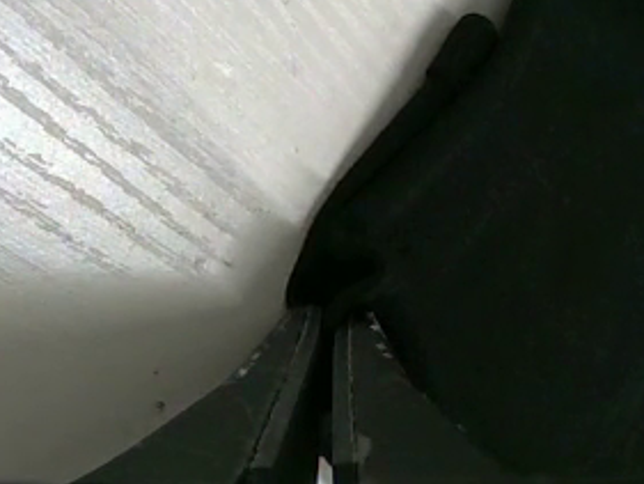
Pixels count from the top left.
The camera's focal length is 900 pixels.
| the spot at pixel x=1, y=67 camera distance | 109 mm |
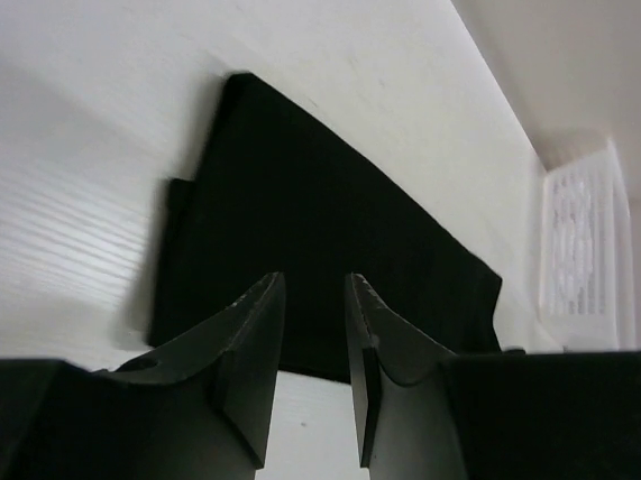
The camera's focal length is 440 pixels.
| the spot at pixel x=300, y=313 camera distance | 270 mm |
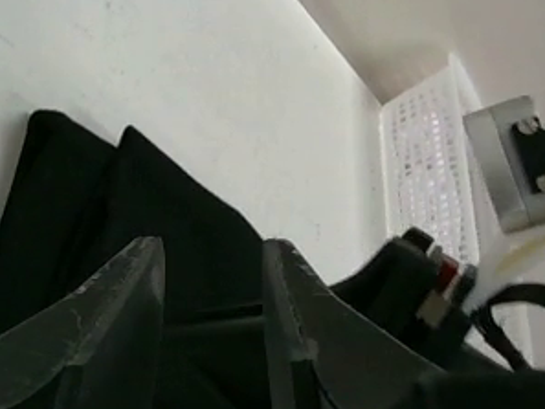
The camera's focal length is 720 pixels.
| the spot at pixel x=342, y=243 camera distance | 700 mm |
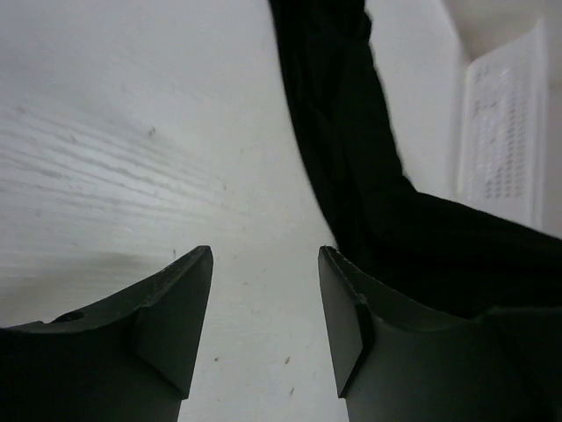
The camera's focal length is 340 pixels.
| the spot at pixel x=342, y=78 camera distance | 285 mm |
